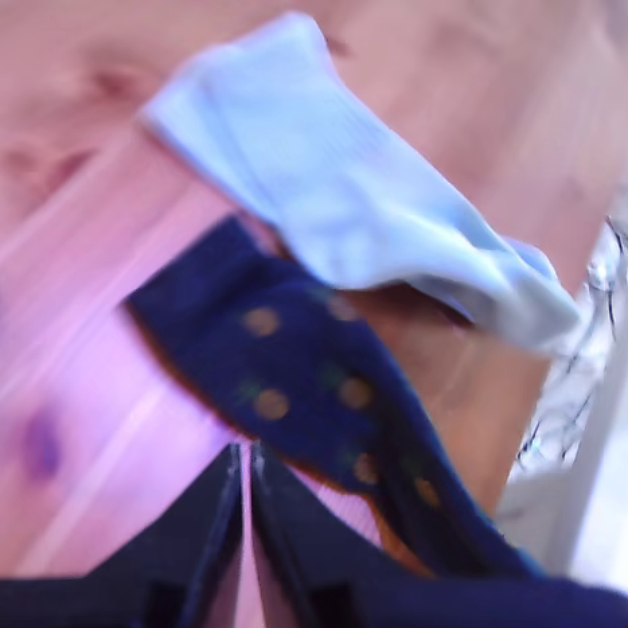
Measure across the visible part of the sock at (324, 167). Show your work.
Actual size: about 21.0 cm
Edges: (207, 50), (486, 329)
Size in the image = sqrt((486 - 207)^2 + (329 - 50)^2) = 395 px
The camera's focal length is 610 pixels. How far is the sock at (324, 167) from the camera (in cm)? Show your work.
Depth = focal length * actual size / size in the image = 610 * 21.0 / 395 = 32.4 cm
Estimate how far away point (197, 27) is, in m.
0.351
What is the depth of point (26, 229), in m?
0.282
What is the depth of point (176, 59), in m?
0.340
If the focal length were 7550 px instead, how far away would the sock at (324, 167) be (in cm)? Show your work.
Depth = focal length * actual size / size in the image = 7550 * 21.0 / 395 = 401.4 cm
